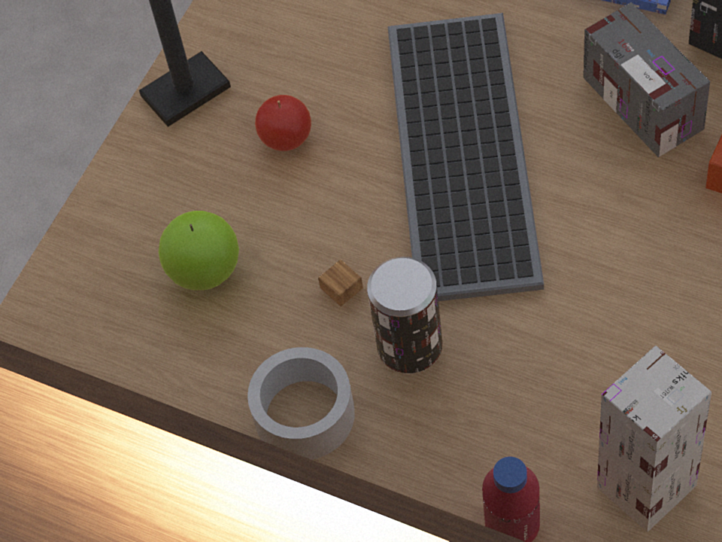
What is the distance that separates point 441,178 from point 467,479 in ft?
1.12

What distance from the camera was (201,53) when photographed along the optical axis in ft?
6.59

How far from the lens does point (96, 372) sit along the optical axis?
1822 mm

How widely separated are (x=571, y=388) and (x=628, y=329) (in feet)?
0.29

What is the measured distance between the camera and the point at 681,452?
1.59 meters

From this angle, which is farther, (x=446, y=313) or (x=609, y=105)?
(x=609, y=105)

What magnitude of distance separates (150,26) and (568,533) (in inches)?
65.23

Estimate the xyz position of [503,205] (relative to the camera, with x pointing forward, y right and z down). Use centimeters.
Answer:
(186.3, 14.8, -6.8)

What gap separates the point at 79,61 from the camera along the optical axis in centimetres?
306.7

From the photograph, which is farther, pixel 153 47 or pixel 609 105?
pixel 153 47

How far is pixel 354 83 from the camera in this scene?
6.516 ft

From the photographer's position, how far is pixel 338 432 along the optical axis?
1.73 m

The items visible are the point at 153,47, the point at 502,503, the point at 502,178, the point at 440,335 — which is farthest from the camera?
the point at 153,47

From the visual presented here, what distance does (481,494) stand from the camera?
1.71 meters

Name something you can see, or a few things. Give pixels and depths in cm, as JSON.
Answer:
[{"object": "block", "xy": [341, 282], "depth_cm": 182.6}, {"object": "box", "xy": [645, 79], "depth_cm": 184.8}]

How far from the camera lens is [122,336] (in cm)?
184.2

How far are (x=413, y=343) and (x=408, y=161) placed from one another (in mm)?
255

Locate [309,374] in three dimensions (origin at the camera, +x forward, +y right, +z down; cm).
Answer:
(178.2, -5.1, 10.3)
